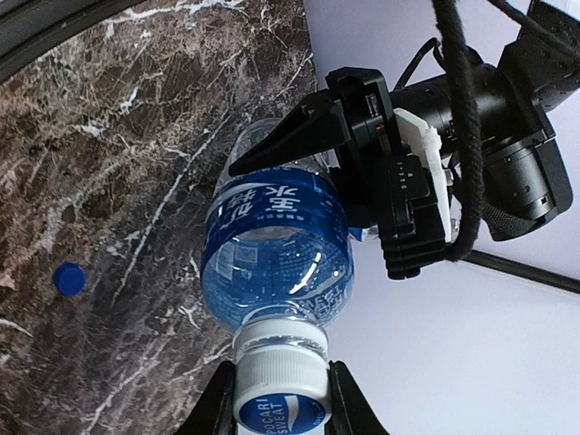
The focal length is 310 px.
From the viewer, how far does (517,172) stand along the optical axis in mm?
156

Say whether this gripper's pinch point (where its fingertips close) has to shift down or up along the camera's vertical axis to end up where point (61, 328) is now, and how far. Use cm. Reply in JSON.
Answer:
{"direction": "down", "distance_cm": 5.9}

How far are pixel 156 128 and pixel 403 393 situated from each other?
0.700m

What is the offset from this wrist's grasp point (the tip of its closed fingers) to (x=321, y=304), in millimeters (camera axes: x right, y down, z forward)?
(15, -19, 23)

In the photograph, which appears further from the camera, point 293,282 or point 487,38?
point 487,38

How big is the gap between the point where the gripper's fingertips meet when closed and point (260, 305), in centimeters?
2.7

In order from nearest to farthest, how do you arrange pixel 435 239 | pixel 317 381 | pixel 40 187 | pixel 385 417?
pixel 317 381 < pixel 435 239 < pixel 40 187 < pixel 385 417

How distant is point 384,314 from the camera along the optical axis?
2.391 ft

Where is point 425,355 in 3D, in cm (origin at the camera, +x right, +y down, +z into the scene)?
(34.1, 32.6, 63.3)

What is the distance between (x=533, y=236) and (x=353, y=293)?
0.509 m

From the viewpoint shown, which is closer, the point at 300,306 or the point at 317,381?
the point at 317,381

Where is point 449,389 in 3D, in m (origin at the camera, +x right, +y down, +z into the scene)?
(0.385, 0.391, 0.563)

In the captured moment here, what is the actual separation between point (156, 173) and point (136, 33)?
149mm

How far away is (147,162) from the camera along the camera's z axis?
0.987 ft

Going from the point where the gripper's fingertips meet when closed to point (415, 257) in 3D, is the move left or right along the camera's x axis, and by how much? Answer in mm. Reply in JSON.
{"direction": "right", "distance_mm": 48}

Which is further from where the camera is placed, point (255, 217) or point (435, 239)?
point (255, 217)

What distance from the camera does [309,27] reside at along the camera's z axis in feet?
1.801

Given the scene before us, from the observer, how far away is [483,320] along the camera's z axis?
2.123 feet

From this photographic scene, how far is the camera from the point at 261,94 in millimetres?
440

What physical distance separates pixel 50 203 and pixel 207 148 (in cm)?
20.4

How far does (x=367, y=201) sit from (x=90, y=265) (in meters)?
0.263

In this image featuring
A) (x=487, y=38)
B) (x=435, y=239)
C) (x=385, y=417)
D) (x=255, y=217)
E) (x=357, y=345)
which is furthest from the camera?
(x=357, y=345)

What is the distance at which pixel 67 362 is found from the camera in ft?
0.829

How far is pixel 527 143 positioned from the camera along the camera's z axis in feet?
0.507

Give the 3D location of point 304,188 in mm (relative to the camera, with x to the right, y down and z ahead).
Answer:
(11, -13, 138)

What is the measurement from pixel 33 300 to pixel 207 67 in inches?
12.33

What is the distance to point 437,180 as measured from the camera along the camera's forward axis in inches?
4.27
